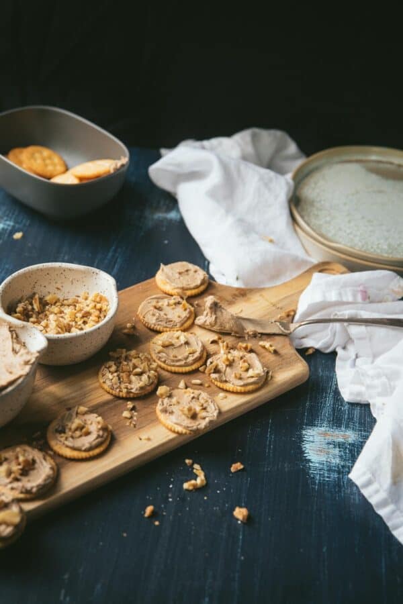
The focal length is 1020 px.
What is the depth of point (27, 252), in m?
0.893
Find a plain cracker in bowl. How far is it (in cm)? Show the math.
Location: (97, 168)
Edges: (72, 174), (127, 161)
Apparent size = sqrt((127 - 72)^2 + (174 - 161)^2) = 57 px
Physical size ≈ 5.1 cm
Distance from the camera = focal length * physical size / apparent size = 1020 * 5.1 / 57 = 91.3 cm
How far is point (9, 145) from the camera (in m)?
0.981
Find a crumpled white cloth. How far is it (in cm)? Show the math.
Location: (238, 203)
Edges: (207, 140), (279, 282)
Apparent size = sqrt((279 - 207)^2 + (282 - 140)^2) = 159 px
Physical size ≈ 14.8 cm
Distance from the camera = focal length * physical size / apparent size = 1020 * 14.8 / 159 = 94.9 cm
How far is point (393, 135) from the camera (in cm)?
106.0
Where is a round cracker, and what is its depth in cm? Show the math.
Location: (74, 451)
Edges: (47, 439), (104, 450)
Apparent size = sqrt((104 - 47)^2 + (450 - 439)^2) = 58 px
Physical size ≈ 3.9 cm
Distance from the camera = focal length * physical size / apparent size = 1020 * 3.9 / 58 = 68.6 cm
